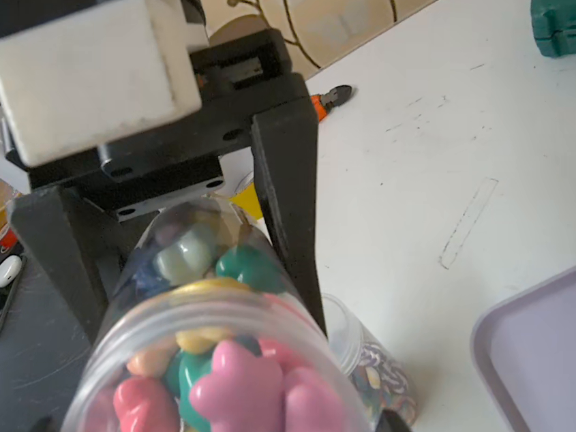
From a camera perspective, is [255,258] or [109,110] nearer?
[109,110]

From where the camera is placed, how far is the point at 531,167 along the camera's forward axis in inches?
17.01

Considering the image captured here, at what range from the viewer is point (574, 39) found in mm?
449

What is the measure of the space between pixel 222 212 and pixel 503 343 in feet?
0.941

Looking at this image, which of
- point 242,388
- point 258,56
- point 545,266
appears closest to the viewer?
point 242,388

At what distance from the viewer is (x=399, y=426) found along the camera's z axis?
0.097 meters

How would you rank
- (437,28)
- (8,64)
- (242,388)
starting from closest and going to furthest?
1. (8,64)
2. (242,388)
3. (437,28)

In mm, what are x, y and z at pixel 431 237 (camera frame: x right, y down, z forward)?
(121, 16, 444)

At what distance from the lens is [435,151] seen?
0.491 metres

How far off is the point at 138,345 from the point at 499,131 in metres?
0.437

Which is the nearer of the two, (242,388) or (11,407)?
(242,388)

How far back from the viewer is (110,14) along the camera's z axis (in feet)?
0.211

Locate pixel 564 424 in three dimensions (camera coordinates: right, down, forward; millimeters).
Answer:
(164, 119, 331)

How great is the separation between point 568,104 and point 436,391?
0.257 meters

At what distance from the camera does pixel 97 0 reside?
6.4 centimetres

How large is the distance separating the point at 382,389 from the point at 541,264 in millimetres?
152

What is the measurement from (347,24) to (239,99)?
60.6 centimetres

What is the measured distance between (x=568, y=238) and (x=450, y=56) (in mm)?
245

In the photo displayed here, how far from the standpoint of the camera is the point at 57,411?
0.579 m

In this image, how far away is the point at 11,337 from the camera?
0.740 m

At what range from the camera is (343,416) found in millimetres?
104

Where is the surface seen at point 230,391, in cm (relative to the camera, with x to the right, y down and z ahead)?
(-1.4, 3.6, 10.3)

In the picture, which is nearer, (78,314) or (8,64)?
(8,64)
